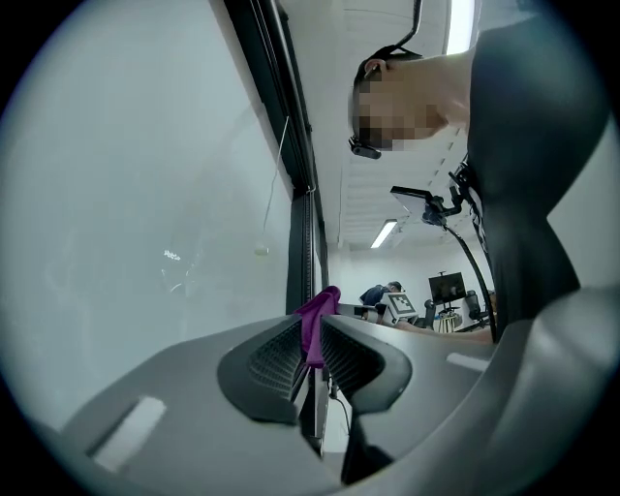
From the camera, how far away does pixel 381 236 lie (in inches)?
120.00

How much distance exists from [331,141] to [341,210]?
3.919 feet

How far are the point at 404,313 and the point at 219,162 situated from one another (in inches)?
18.13

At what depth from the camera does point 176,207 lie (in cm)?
14.2

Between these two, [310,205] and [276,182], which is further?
[310,205]

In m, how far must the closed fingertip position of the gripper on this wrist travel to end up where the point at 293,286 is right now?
0.439

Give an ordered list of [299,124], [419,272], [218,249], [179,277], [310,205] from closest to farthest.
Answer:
[179,277] < [218,249] < [299,124] < [310,205] < [419,272]

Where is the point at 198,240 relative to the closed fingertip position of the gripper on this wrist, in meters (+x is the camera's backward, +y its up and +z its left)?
(-0.067, 0.061, 0.166)

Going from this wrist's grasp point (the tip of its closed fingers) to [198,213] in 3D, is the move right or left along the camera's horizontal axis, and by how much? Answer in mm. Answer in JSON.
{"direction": "left", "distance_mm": 168}

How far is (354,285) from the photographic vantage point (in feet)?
11.349

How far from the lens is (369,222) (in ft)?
9.250

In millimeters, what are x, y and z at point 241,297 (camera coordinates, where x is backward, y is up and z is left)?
(-267, -103, 137)

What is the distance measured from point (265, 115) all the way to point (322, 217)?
2.148 m

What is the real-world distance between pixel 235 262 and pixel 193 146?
208 mm

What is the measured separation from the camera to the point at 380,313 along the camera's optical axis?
278mm

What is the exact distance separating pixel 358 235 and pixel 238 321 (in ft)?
11.125

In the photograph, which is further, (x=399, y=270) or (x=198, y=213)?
(x=399, y=270)

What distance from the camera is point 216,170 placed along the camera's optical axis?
209 millimetres

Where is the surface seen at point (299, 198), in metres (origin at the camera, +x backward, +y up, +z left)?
(-0.694, 0.236, 0.051)

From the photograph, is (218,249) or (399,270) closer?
(218,249)

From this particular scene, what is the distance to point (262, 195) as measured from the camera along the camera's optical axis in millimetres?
383

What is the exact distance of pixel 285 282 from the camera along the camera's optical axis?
1.709ft

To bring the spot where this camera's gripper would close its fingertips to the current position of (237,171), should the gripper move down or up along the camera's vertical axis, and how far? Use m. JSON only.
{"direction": "up", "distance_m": 0.211}

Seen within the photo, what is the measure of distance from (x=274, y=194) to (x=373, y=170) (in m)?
1.721

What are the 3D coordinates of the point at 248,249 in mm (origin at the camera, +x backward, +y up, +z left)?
(-310, -7, 137)

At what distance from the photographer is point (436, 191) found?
1.821 metres

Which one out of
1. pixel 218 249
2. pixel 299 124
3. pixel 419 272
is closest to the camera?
pixel 218 249
